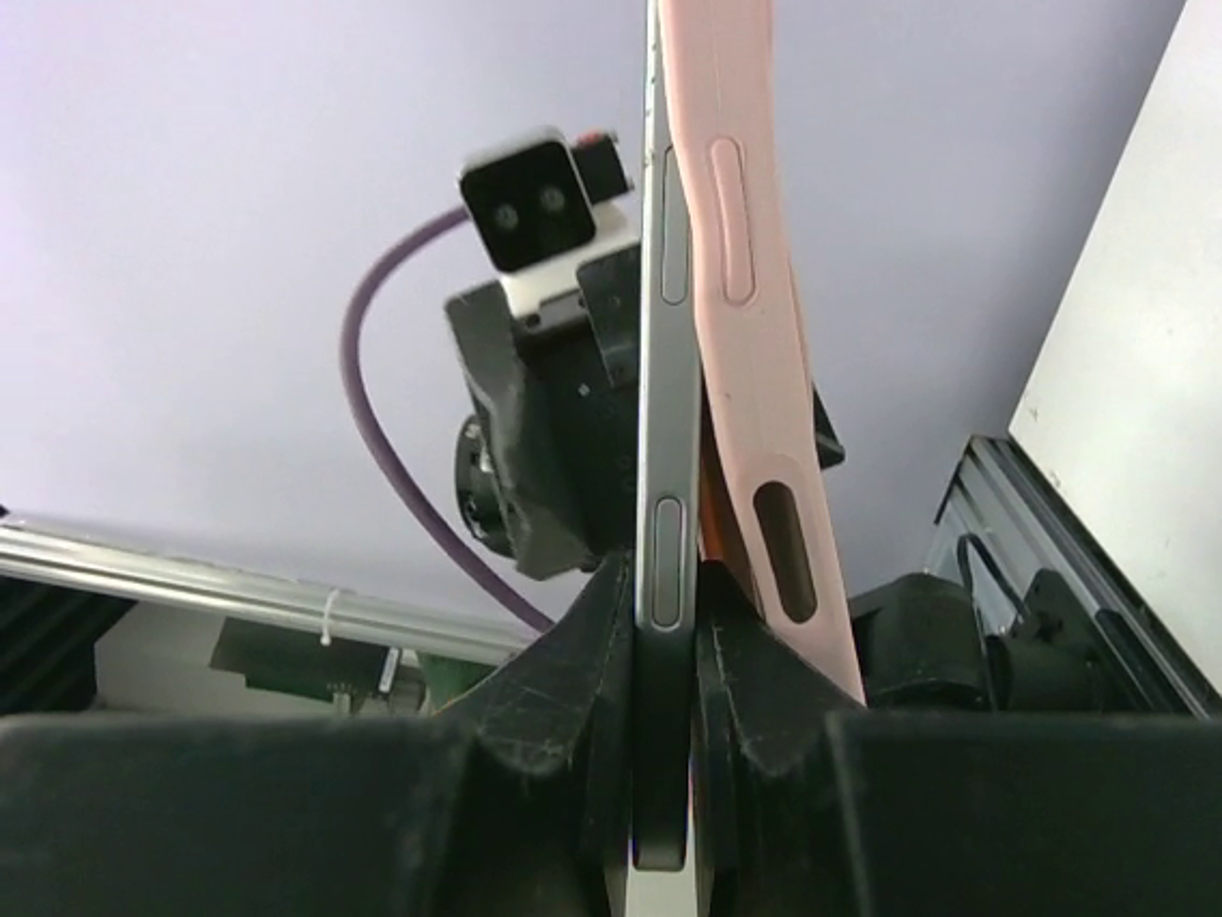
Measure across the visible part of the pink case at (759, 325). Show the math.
Real size: about 1.3 cm
Opposite edges: (698, 333), (801, 320)
Size in pixels = sqrt((801 - 698)^2 + (333 - 320)^2) = 104 px
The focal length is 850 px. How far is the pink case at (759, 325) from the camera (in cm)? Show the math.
Distance = focal length * real size / size in pixels = 850 * 1.3 / 104 = 10.6 cm
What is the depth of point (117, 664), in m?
3.310
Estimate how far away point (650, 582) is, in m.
0.109
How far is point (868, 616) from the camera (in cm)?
47.1
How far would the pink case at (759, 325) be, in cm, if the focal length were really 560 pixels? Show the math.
Distance = focal length * real size / size in pixels = 560 * 1.3 / 104 = 7.0 cm
